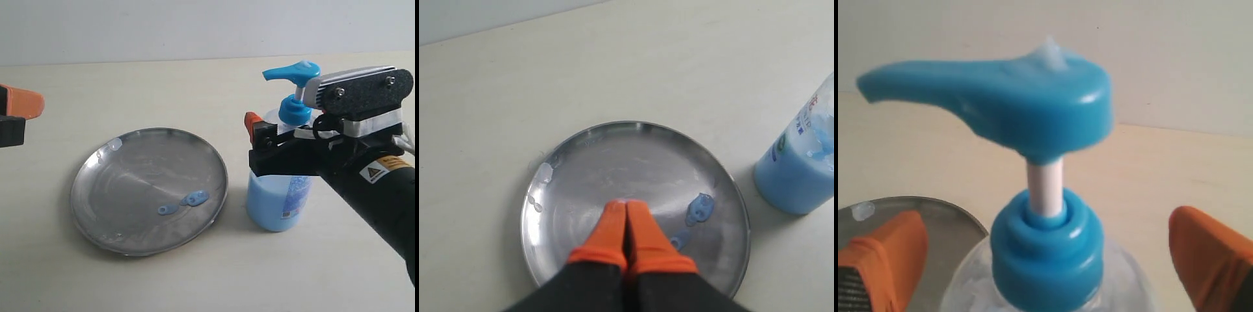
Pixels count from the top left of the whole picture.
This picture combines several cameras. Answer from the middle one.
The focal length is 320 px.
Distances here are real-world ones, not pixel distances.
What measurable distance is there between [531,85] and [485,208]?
0.20m

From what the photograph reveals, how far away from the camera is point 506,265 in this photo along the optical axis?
1.099 feet

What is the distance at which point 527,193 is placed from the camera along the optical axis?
36.4 cm

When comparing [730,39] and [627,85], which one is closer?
[627,85]

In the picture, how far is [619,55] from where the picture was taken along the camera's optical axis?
537 mm

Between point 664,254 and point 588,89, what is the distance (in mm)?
425

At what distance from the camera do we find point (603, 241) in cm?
8.7

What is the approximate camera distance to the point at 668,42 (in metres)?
0.56

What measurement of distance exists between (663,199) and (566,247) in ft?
0.41

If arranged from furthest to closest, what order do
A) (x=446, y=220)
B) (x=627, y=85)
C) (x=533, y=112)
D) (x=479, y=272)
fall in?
(x=627, y=85) → (x=533, y=112) → (x=446, y=220) → (x=479, y=272)

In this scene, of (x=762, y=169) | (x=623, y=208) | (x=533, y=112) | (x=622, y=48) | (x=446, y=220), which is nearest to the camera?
(x=623, y=208)

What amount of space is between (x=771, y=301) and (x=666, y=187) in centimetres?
16.0

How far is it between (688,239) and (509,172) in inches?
9.03

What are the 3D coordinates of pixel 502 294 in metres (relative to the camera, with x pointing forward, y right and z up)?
(0.319, -0.121, -0.151)

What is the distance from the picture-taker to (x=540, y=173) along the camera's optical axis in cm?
38.3

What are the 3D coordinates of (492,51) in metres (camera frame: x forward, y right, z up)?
(0.524, -0.217, 0.147)

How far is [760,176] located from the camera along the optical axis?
39.4cm

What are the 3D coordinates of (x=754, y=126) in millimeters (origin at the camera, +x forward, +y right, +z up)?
(463, 186, 22)

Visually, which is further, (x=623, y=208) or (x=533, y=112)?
(x=533, y=112)

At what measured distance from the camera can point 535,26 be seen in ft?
1.86

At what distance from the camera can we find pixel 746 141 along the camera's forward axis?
447mm

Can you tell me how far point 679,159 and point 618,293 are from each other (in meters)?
0.36
